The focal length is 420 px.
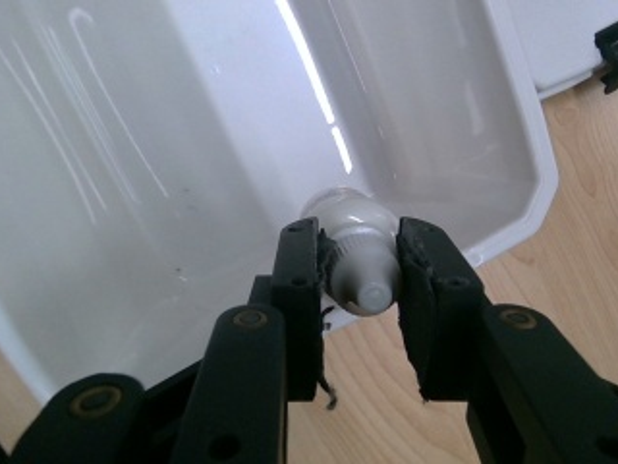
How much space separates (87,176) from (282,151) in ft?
0.358

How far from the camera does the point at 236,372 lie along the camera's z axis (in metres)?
0.061

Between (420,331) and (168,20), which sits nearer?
(420,331)

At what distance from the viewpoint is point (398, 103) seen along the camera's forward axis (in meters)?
0.239

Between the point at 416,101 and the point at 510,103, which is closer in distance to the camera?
the point at 510,103

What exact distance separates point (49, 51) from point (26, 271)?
142 millimetres

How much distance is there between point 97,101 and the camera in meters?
0.233

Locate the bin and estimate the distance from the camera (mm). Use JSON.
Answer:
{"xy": [159, 145], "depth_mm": 239}

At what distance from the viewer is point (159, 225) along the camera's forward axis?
0.245 metres

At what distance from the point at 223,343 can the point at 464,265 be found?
4.9 centimetres

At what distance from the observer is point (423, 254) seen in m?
0.090

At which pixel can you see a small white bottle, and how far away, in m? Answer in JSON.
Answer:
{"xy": [358, 265], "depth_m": 0.095}

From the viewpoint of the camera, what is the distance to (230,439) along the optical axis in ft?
0.165

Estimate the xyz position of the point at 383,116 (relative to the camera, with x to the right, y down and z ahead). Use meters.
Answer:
(0.044, -0.068, 0.245)

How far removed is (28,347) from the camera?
0.125 m

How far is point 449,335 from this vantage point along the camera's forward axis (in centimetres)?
7.8

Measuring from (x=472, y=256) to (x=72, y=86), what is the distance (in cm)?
22.2

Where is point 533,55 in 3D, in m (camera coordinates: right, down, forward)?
(0.129, -0.101, 0.234)

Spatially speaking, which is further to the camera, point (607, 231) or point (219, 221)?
point (607, 231)
